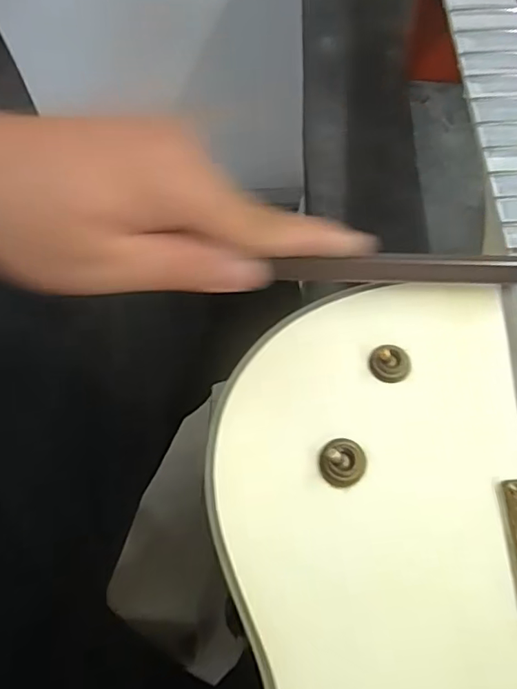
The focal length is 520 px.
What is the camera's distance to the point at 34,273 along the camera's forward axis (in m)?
0.202

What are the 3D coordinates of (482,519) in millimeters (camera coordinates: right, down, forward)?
(82, 62, 194)

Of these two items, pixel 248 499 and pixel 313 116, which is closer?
pixel 248 499

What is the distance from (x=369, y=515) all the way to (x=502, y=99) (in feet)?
0.783

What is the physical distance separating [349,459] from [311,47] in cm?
43.9

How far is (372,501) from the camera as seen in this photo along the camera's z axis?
0.202 metres

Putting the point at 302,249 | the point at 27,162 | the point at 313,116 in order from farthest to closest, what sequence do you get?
1. the point at 313,116
2. the point at 302,249
3. the point at 27,162

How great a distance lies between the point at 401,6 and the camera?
494 millimetres

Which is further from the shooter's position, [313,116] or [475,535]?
[313,116]

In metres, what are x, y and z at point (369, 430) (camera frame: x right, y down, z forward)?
(0.044, 0.033, 0.210)

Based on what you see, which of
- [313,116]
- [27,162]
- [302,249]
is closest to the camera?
[27,162]

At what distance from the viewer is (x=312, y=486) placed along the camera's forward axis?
20.4cm

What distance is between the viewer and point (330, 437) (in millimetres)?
209

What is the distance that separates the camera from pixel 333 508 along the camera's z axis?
0.202 meters

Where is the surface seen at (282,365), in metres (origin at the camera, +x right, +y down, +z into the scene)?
(0.011, 0.008, 0.225)

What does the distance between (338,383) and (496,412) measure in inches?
2.47

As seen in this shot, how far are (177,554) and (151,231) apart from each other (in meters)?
0.861

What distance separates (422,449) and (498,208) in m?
0.125

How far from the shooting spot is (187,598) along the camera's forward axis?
930 millimetres

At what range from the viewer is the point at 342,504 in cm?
20.2

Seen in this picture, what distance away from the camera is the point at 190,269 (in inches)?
8.29

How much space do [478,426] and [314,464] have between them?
6.5cm
